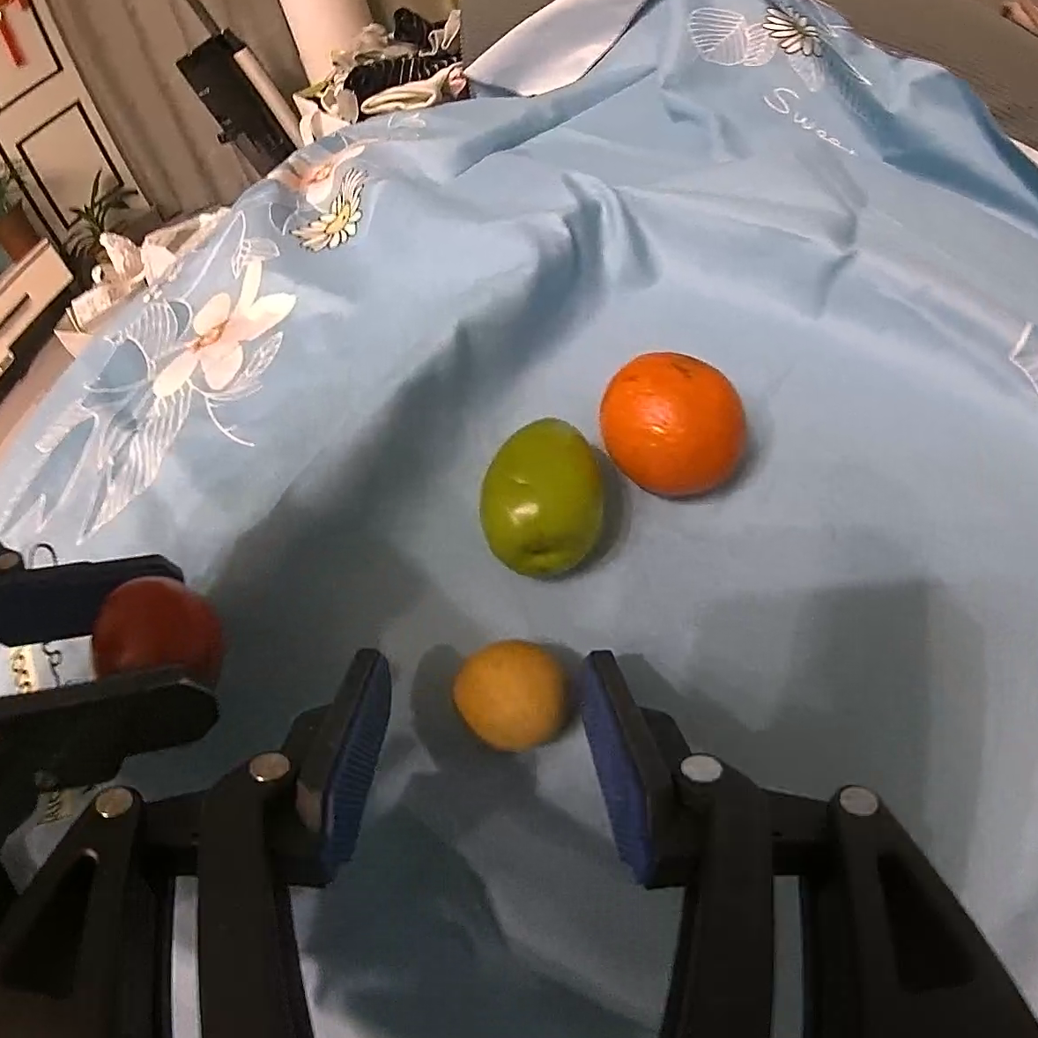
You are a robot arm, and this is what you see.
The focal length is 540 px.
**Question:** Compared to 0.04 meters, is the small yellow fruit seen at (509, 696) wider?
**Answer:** No.

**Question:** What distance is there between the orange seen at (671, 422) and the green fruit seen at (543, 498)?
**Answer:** roughly 0.040 meters

